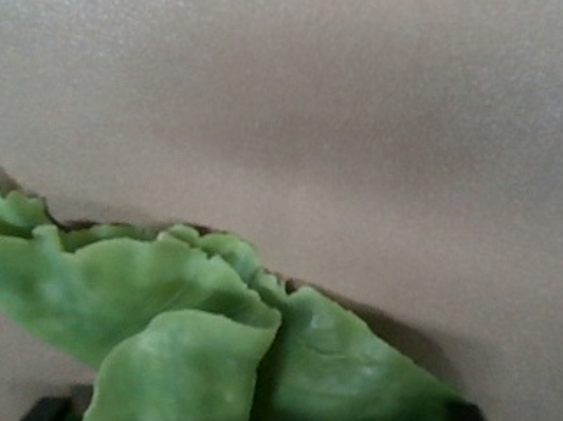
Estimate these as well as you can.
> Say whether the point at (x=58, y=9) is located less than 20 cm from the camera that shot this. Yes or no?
Yes
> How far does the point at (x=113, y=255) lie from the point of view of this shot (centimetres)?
13.1 cm
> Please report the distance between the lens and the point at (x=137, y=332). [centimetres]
13.7 cm
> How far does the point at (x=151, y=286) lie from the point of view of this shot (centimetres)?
13.3 cm
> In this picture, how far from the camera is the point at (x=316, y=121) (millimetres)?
134 mm
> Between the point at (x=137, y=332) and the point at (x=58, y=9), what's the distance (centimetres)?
6.5 cm
